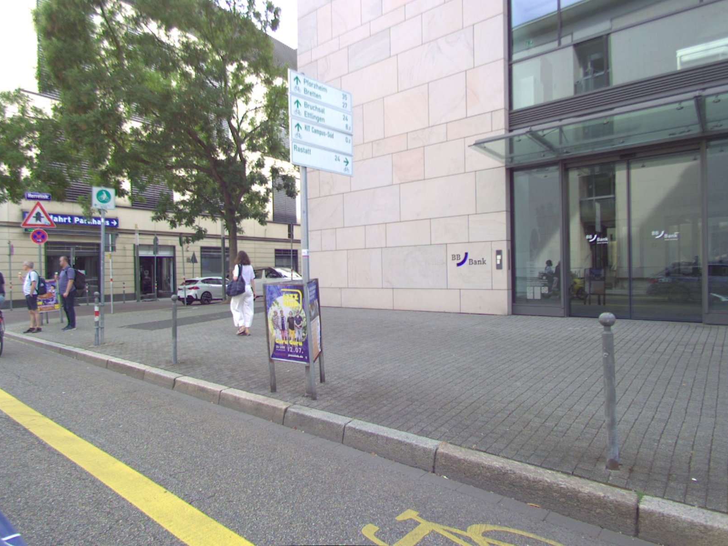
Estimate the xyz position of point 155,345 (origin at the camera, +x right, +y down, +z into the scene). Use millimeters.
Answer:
(-3983, 1345, 8451)

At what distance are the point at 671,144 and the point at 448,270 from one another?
5061 mm

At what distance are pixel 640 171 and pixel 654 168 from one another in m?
0.57

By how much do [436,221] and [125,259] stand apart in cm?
2242

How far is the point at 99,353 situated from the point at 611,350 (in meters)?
8.45

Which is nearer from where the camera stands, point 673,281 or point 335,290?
point 673,281

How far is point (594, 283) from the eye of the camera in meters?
16.5

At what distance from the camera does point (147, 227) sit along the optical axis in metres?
28.2

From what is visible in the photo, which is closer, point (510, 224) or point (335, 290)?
point (510, 224)

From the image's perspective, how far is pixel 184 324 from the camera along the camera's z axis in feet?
36.6

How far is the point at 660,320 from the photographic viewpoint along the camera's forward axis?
30.4 ft

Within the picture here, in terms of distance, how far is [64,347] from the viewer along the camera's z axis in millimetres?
8707

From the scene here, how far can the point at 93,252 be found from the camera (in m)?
25.5

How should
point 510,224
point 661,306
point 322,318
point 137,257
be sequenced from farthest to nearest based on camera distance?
point 137,257 → point 510,224 → point 661,306 → point 322,318

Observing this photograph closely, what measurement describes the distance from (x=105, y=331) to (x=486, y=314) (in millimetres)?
9079

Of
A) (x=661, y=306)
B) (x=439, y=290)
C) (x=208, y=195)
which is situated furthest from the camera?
(x=208, y=195)

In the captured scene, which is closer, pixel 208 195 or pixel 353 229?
pixel 353 229

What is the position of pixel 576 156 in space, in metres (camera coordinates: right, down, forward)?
(4.44, -2.39, 9.86)

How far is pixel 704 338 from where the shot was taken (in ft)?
24.2

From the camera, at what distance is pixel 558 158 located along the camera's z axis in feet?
32.6

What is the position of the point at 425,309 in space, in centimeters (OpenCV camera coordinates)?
(160, 92, 1197)

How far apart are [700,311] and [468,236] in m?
4.65

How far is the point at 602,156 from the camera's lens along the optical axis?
9666 mm
